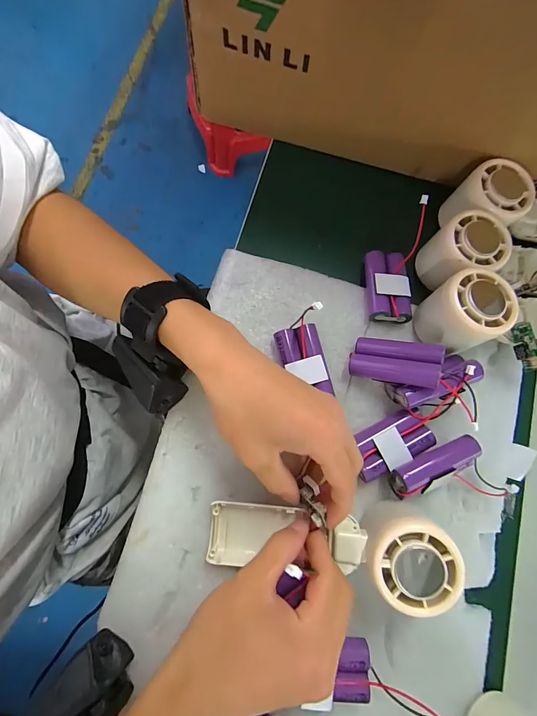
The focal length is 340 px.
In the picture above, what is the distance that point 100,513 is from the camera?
1.197 ft

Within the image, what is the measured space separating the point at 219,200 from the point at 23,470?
1.078m

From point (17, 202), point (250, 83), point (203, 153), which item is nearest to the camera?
point (17, 202)

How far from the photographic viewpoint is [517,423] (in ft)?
0.971

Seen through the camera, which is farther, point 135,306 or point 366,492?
point 366,492

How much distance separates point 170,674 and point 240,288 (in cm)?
26.2

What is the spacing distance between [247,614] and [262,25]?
1.248 ft

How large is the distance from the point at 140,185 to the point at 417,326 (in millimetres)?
1193

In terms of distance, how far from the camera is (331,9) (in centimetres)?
21.8

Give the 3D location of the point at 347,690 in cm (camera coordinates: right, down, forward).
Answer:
(5.3, 22.2, 22.8)

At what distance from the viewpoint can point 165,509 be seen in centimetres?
25.5

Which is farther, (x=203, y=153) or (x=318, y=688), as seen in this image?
(x=203, y=153)

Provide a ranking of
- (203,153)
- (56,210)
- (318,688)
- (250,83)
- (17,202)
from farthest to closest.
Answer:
(203,153) → (250,83) → (56,210) → (17,202) → (318,688)

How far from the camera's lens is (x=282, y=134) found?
0.333 m

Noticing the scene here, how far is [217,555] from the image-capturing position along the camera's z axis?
0.808 feet

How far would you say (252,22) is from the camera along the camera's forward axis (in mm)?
240

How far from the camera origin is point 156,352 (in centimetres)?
24.5

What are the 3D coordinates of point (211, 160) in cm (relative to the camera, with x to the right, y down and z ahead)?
(-19.0, -66.0, 113.5)

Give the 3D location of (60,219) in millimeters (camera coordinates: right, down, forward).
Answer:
(-154, -103, 253)

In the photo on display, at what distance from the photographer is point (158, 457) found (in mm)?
265

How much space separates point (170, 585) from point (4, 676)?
1.007 m

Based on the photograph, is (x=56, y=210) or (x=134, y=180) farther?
(x=134, y=180)
